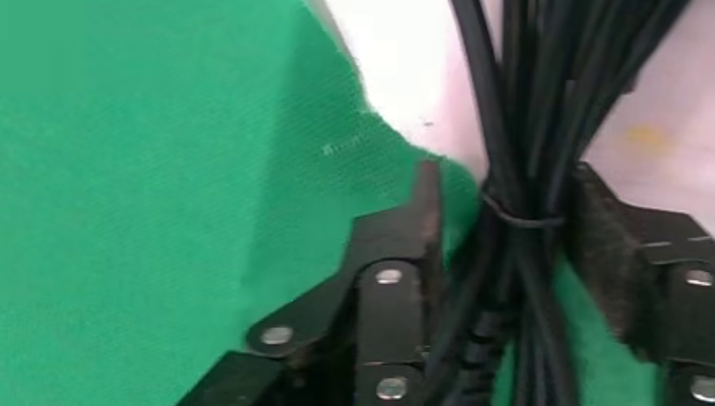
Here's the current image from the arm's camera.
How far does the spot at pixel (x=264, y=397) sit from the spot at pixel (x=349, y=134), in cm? 8.4 cm
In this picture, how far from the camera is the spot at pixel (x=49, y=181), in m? 0.210 m
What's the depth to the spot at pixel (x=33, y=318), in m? 0.232 m
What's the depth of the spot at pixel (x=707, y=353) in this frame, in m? 0.095 m
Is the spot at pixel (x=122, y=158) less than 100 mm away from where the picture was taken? no
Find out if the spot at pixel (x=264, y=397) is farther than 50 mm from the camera yes
